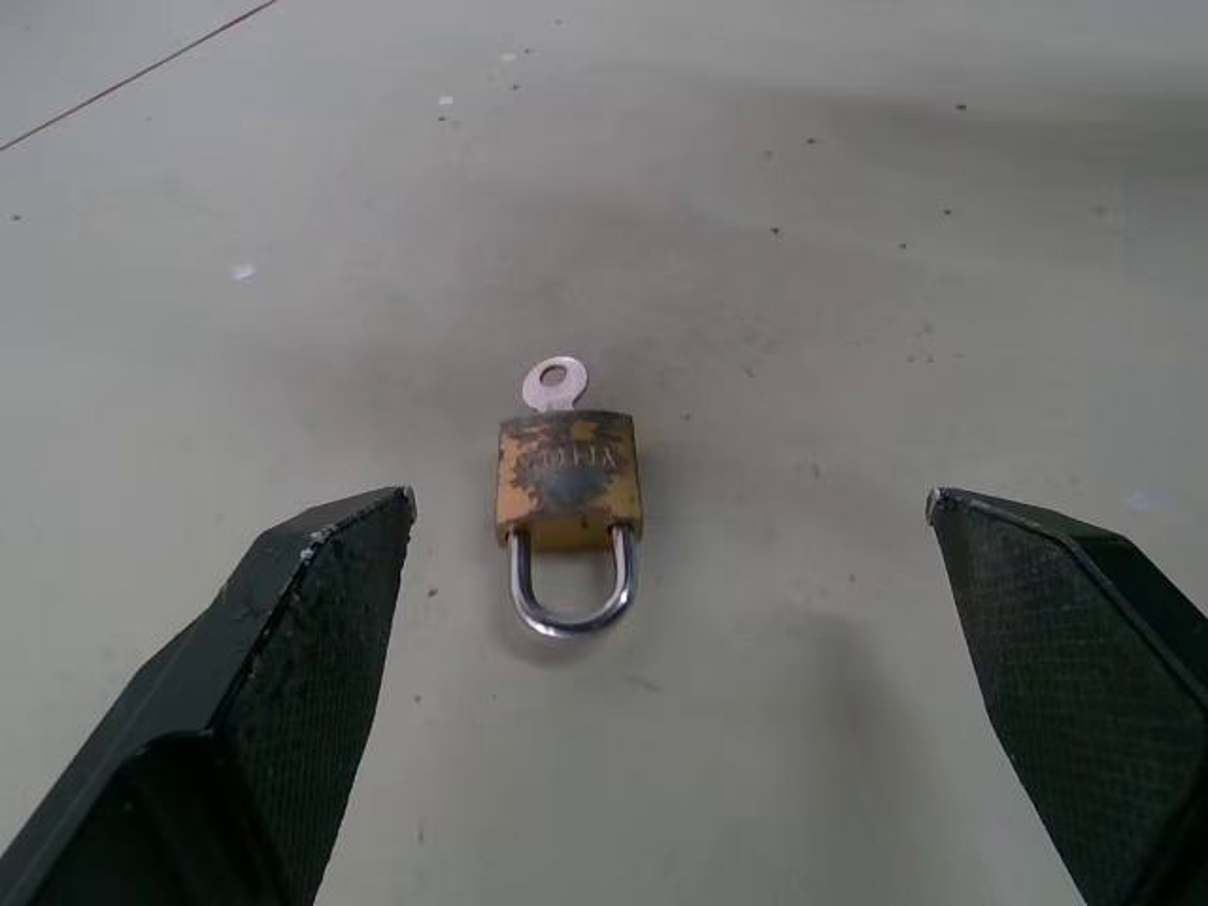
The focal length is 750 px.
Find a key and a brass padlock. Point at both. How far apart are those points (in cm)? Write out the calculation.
Key: at (555, 384), depth ~ 14.1 cm
Brass padlock: at (569, 478), depth ~ 11.9 cm
Gap in the image plane ~ 1.8 cm
Depth gap = 14.1 - 11.9 = 2.2 cm
Distance = sqrt(gap in the image plane**2 + depth gap**2) = sqrt(1.8**2 + 2.2**2) = 2.8 cm
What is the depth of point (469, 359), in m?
0.145
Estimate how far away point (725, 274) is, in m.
0.162
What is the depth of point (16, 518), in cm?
12.0
